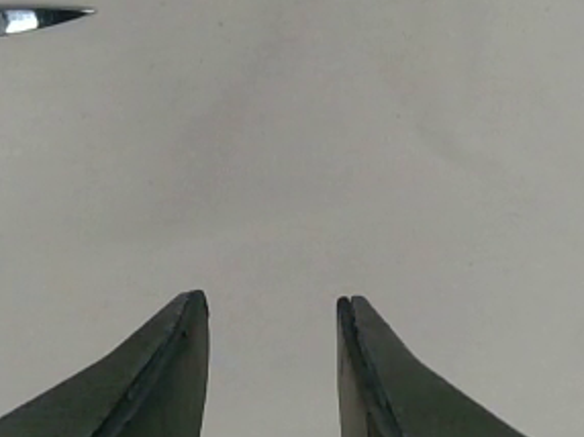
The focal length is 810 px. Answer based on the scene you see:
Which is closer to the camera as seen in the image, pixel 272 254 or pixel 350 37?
pixel 350 37

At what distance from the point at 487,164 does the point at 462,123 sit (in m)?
0.020

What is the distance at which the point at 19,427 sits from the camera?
0.279 feet

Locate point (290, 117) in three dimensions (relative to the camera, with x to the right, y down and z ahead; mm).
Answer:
(0, -33, 263)

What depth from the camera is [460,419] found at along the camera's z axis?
8.7cm

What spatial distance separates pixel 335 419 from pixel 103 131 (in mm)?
160

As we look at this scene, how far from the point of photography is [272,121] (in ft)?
0.862

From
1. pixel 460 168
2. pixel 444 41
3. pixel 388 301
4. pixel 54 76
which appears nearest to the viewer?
pixel 54 76

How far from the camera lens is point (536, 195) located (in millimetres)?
302

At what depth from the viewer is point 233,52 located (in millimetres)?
248

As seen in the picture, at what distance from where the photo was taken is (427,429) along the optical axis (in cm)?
8.4

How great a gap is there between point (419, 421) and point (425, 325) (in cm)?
24.0

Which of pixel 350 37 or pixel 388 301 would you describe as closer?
pixel 350 37

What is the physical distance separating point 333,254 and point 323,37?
0.268 ft

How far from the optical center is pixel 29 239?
26.5 centimetres

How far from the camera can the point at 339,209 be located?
0.936ft

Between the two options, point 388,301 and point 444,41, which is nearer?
point 444,41

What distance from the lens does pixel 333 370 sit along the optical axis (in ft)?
1.059

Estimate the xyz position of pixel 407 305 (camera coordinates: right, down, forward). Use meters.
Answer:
(0.045, 0.034, 0.314)

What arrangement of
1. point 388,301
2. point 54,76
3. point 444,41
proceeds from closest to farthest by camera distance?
1. point 54,76
2. point 444,41
3. point 388,301

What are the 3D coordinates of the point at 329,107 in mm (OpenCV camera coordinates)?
(13, -37, 265)

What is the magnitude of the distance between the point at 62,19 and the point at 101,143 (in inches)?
1.61

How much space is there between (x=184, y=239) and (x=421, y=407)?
0.637 ft
